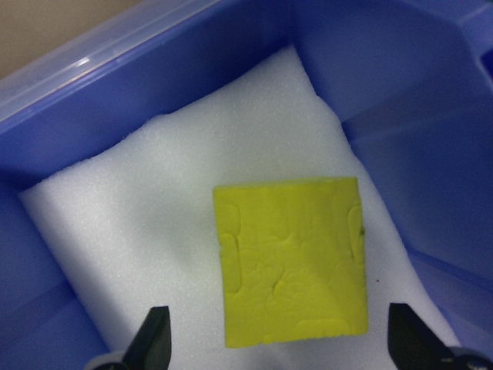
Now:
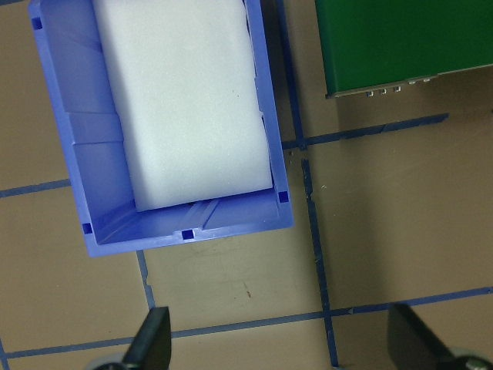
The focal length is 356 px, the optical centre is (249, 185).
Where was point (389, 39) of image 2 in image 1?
out of view
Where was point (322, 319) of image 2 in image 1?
out of view
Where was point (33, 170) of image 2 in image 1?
out of view
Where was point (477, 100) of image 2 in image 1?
out of view
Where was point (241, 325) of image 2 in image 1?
out of view
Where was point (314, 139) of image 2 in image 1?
out of view
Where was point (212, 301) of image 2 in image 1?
out of view
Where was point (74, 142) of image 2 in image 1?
out of view
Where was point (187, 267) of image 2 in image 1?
out of view
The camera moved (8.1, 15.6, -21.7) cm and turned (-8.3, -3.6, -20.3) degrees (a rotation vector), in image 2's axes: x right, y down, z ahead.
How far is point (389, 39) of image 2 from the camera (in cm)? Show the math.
Same point in image 1: out of view, so can't triangulate
Estimated depth: about 36.7 cm
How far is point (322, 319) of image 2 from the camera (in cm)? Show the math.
Same point in image 1: out of view, so can't triangulate
Estimated depth: about 49.2 cm
